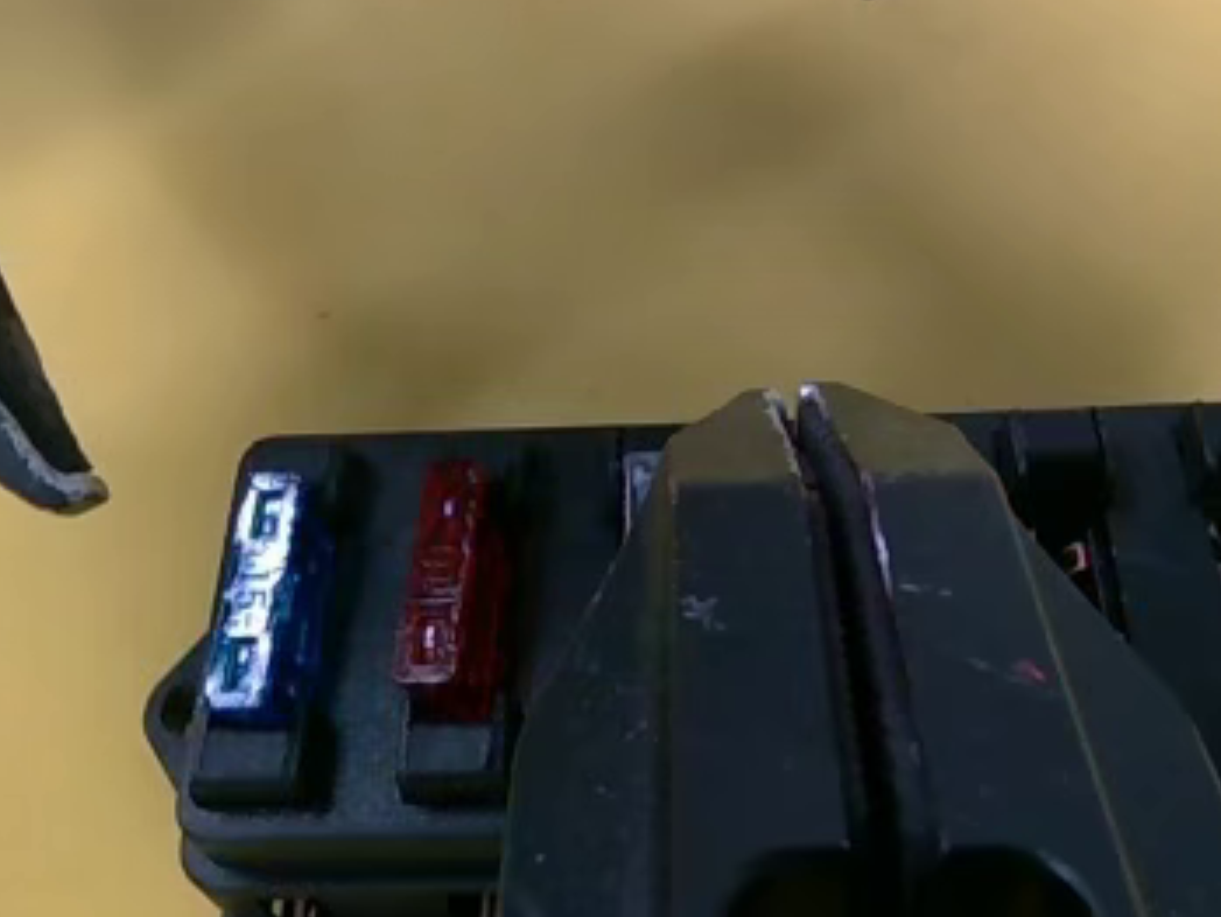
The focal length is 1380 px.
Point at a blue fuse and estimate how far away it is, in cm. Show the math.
Pixel: (271, 621)
Edge pixels: (258, 726), (286, 472)
Apparent span = √((286 − 258)² + (726 − 472)²) = 256 px
True span ≈ 2.2 cm
Depth = focal length × true span / apparent span = 1380 × 2.2 / 256 = 11.9 cm
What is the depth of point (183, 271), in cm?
16.3
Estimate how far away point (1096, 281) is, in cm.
15.4
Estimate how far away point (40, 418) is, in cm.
9.1
